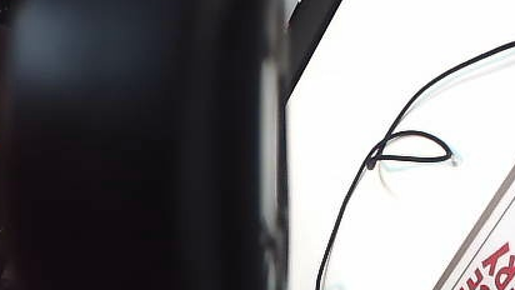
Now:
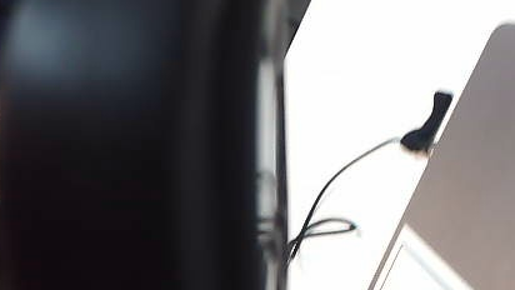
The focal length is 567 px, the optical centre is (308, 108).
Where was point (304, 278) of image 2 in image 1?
[388, 195]
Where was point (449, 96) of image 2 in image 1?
out of view
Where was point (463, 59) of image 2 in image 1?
out of view
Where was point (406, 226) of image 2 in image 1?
out of view
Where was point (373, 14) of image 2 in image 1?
out of view
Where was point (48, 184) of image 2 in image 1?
on the gripper
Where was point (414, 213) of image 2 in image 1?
out of view
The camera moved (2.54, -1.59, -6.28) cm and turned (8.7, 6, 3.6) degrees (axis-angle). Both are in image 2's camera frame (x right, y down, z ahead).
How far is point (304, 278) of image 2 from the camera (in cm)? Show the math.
Same point in image 1: (388, 195)
Lens distortion: small
With the camera's turn undone = (388, 195) rotated by (-8.7, -6, -3.6) degrees = (338, 281)
Shift in x = 338 - 304 = 34 px
Pixels from centre = 338 - 308 = 30 px
Depth = (focal length * move right - pixels from centre * move ahead) / shift = (567 * 2.54 - 30 * (-6.28)) / 34 = (1440.18 - (-188.4)) / 34 = 1628.58 / 34 = 47.9 cm
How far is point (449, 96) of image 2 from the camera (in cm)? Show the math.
Same point in image 1: out of view, so can't triangulate
Estimated depth ~ 38.1 cm
